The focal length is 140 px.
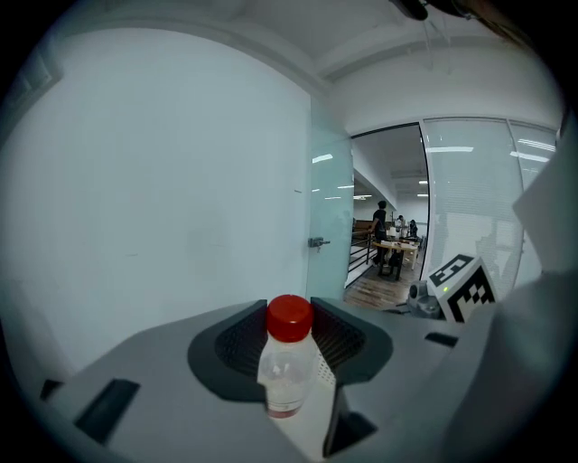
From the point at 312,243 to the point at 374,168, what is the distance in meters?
3.026

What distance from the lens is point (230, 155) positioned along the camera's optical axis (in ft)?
2.250

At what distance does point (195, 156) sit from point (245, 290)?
0.833 meters

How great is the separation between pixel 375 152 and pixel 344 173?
1668mm

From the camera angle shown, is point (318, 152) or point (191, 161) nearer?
point (191, 161)

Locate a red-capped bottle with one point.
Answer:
(288, 366)

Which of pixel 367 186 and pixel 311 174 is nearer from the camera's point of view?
pixel 311 174

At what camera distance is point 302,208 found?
43.95 inches

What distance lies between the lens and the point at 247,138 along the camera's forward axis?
2.400 feet

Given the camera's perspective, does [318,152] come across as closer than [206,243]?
No

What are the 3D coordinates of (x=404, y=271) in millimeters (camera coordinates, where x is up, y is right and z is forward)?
(-1048, 3061, 2930)

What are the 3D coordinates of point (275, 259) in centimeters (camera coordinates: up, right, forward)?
(-20.2, -9.8, 98.3)

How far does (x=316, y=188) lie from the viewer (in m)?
1.124

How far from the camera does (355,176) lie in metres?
2.531

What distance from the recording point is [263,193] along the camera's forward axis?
862 millimetres

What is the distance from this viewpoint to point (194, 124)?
51.7 cm

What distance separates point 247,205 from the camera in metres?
0.800

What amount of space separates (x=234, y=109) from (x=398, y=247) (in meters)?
3.195
